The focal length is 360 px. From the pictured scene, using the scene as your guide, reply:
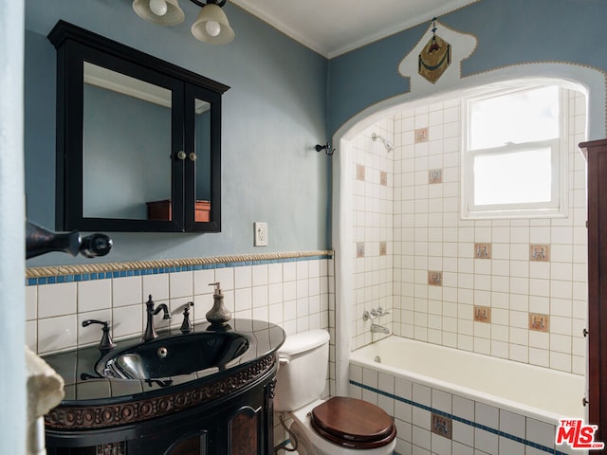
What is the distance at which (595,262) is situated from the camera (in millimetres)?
1244

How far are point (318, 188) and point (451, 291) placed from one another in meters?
1.47

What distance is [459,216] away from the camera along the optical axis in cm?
289

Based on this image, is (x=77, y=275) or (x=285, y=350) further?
(x=285, y=350)

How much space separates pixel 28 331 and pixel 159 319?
1.50 ft

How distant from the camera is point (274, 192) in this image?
6.84 ft

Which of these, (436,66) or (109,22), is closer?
(109,22)

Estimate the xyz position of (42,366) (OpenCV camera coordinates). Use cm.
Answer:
(-18, 9, 24)

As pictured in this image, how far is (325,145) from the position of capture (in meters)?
2.38

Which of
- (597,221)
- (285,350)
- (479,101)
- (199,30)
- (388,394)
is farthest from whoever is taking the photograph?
(479,101)

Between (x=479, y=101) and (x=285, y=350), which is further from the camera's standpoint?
(x=479, y=101)

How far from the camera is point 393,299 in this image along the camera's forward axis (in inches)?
129

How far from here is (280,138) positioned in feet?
7.00

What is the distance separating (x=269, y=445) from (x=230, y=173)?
1.23 meters

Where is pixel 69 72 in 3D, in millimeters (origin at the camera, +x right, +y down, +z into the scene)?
(-812, -538, 1246)

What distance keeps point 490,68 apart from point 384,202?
1.47m

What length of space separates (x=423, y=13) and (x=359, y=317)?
2.08 metres

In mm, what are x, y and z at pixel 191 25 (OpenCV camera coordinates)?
(-533, -960, 1701)

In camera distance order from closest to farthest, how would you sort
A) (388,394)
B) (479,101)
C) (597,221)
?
(597,221) < (388,394) < (479,101)

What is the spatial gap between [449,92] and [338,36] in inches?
32.0

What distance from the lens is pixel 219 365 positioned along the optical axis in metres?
1.15

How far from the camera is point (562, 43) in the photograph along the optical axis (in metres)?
1.63

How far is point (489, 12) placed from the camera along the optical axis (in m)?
1.82
